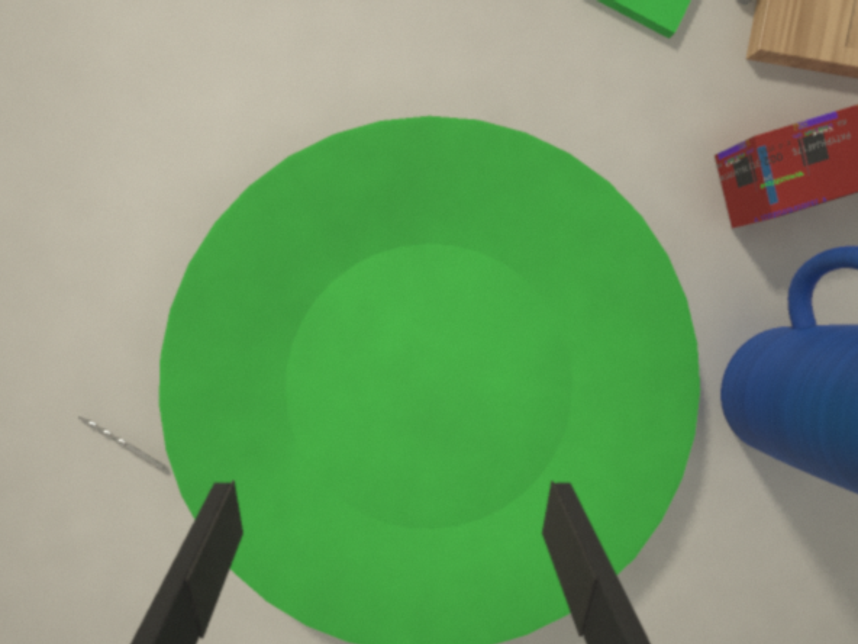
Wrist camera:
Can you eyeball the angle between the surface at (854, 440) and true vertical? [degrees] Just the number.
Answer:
0
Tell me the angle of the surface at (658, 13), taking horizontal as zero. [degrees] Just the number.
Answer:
1
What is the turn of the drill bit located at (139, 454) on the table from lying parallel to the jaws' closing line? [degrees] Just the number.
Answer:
33
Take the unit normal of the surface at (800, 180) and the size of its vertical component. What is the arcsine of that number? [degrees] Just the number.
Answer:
90
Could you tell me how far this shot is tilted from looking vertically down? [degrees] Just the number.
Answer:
5
